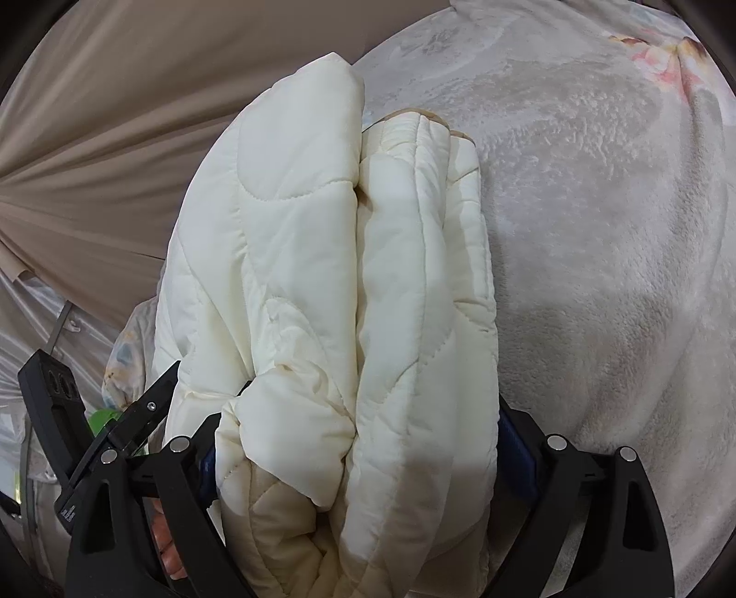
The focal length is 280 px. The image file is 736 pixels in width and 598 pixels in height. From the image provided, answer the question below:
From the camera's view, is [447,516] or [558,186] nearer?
[447,516]

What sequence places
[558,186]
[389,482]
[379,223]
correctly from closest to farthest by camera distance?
1. [389,482]
2. [379,223]
3. [558,186]

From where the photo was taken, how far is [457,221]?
4.11 inches

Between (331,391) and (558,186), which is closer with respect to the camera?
(331,391)

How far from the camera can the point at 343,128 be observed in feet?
0.292

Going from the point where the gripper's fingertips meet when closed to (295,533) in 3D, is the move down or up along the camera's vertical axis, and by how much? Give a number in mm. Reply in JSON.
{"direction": "down", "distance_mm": 35}

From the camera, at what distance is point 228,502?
0.198 feet

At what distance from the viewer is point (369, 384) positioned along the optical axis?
0.249ft

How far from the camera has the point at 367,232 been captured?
86 mm

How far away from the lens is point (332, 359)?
80 millimetres

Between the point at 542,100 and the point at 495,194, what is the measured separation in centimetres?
10.9

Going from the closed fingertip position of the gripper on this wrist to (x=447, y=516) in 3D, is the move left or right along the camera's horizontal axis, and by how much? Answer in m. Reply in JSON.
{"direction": "right", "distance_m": 0.024}

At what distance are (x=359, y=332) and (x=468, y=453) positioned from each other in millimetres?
50

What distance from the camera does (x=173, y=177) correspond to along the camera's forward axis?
0.467m

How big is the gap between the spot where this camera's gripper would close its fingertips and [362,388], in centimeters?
5.4

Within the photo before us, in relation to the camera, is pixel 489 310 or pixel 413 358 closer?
pixel 413 358

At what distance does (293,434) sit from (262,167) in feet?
0.317

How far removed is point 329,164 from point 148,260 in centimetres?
89.1

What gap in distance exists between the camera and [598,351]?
0.290ft

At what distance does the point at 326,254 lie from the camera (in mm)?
82

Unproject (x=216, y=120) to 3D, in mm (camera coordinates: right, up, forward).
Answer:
(-289, 359, 394)

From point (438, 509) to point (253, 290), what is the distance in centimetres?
9.5

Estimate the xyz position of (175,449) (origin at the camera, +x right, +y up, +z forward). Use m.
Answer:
(-0.058, -0.042, 0.063)

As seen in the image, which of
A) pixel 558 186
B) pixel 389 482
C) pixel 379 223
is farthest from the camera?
pixel 558 186

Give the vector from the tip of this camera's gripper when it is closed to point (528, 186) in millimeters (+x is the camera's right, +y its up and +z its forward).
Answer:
(95, 111, 10)

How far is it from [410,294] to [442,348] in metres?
0.017

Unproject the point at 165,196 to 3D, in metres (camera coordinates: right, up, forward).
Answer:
(-0.478, 0.268, 0.505)
